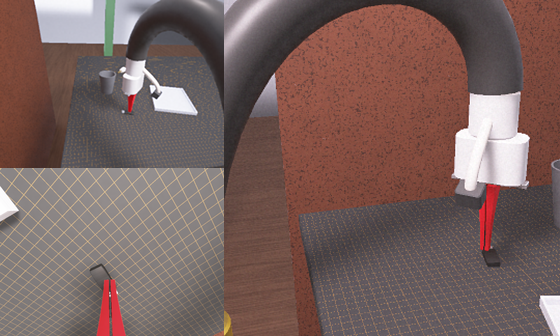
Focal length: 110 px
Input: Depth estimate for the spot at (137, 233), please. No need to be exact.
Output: About 0.12 m
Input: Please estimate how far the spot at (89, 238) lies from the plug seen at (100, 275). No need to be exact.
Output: About 0.05 m
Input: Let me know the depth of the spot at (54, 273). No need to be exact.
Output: About 0.14 m
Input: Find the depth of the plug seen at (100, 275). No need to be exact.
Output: About 0.13 m
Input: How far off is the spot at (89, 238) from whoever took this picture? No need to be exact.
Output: About 0.12 m
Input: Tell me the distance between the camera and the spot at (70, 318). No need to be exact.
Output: About 0.17 m
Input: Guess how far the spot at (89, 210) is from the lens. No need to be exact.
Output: About 0.11 m
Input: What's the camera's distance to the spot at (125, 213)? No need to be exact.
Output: About 0.11 m
